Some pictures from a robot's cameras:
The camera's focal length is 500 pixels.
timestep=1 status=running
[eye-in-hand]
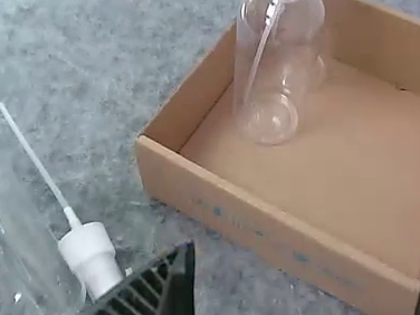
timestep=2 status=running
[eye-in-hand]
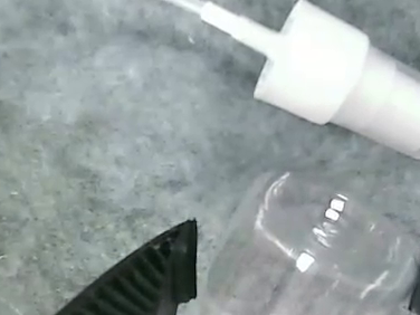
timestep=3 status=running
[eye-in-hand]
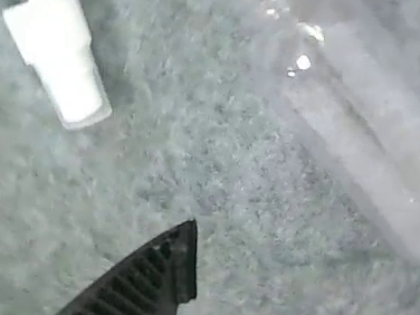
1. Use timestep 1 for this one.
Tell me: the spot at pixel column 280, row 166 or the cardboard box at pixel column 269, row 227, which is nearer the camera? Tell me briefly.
Closer: the cardboard box at pixel column 269, row 227
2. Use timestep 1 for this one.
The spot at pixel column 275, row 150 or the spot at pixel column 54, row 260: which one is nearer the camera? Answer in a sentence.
It's the spot at pixel column 54, row 260.
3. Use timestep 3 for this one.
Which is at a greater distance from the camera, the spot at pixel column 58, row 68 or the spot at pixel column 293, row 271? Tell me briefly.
The spot at pixel column 293, row 271, I'd say.
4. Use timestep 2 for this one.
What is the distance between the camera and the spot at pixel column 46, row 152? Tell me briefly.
14 centimeters, roughly.
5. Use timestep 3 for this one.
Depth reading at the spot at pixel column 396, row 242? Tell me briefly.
Maybe 20 centimeters.
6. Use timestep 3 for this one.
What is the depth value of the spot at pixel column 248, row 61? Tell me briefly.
Looks like 18 centimeters.
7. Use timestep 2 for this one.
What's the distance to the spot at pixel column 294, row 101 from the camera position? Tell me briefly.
Looks like 11 centimeters.
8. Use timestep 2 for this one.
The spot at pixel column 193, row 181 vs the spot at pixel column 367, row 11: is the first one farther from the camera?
yes
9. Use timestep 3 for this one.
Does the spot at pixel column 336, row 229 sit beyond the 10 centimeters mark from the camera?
yes
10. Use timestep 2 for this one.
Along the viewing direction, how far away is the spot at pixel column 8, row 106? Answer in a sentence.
Its depth is about 13 centimeters.
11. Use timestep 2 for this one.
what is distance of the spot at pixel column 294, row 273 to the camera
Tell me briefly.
Estimated at 14 centimeters.
